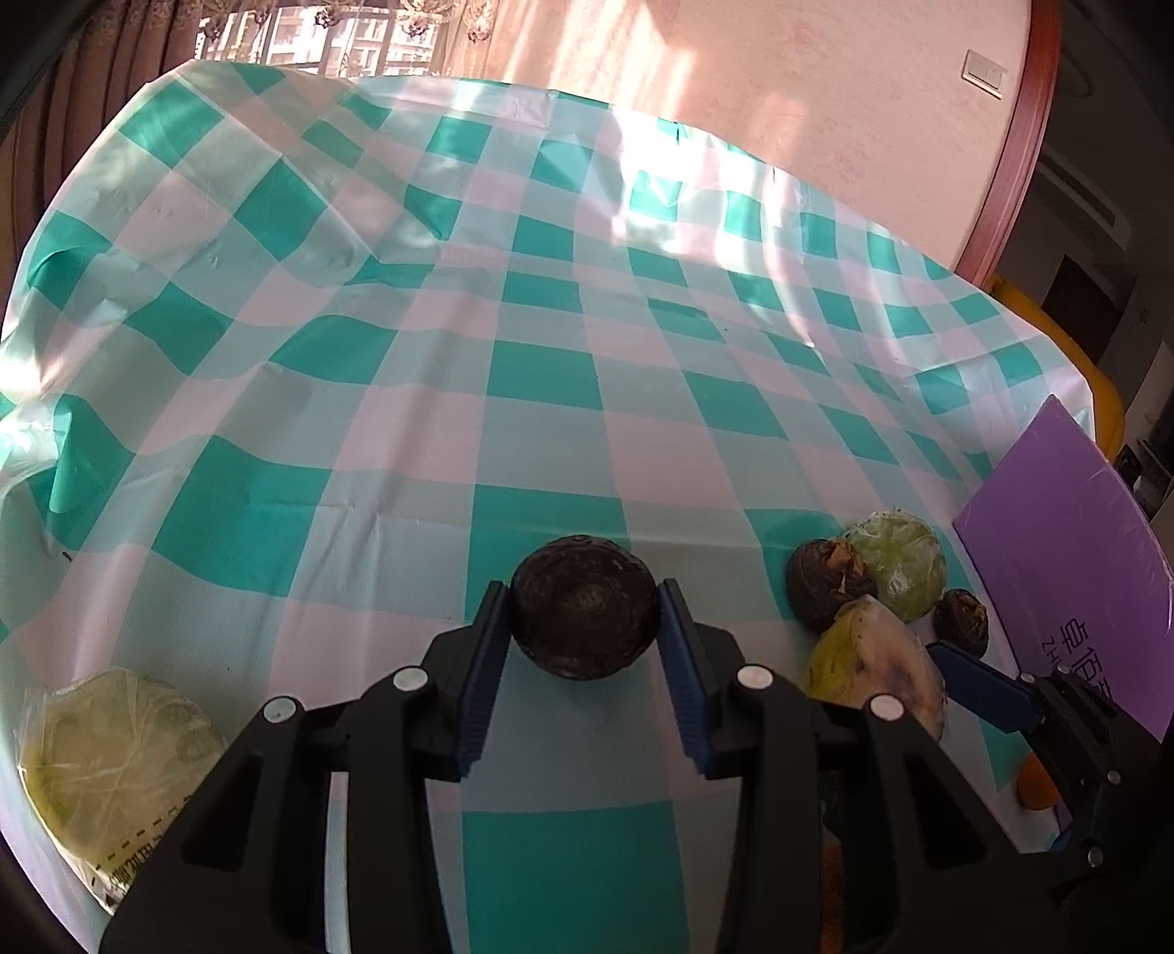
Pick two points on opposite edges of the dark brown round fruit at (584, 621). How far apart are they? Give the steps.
Actual span ≈ 3.8 cm
Endpoints: (584, 536), (584, 679)
Apparent span = 679 − 536 = 143 px
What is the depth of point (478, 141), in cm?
35.7
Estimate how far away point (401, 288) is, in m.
0.262
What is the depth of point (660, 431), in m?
0.216
